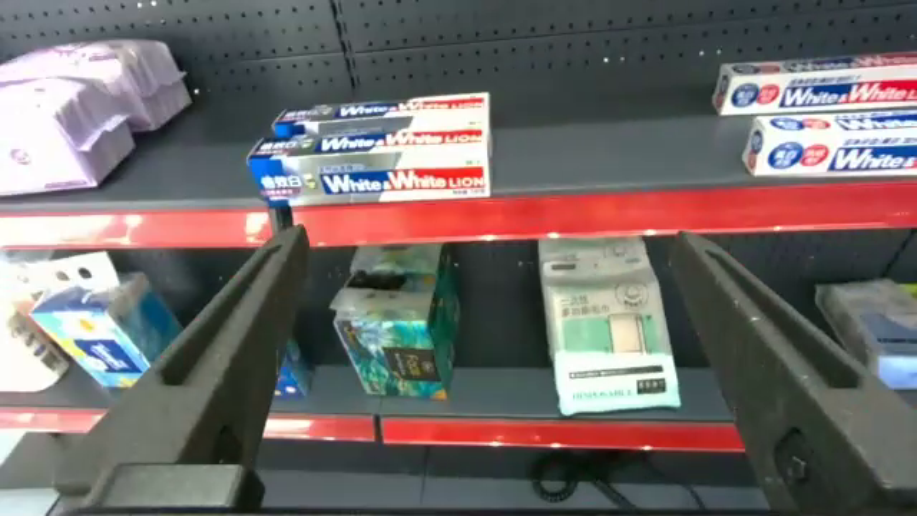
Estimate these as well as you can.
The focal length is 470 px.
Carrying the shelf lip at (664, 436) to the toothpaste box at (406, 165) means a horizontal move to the left in the frame.
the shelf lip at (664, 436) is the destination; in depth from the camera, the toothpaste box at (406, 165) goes farther
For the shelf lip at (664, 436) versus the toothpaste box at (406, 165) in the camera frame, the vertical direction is down.
